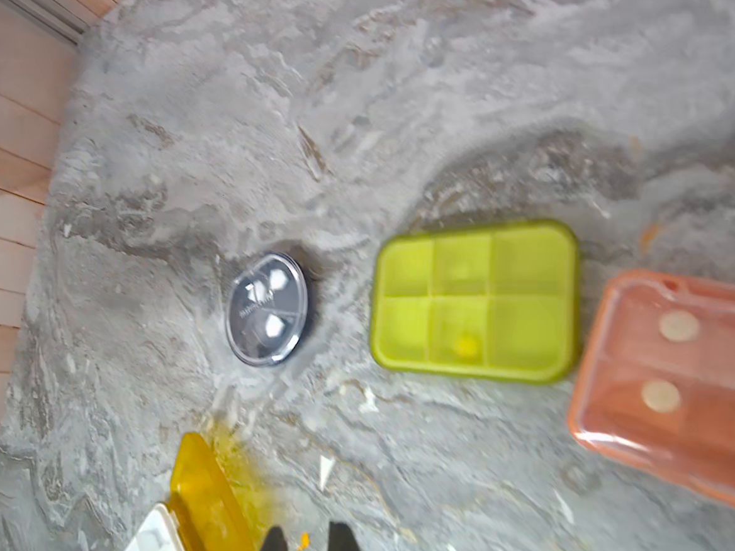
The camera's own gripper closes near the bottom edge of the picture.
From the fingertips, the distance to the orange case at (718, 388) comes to 16 centimetres.
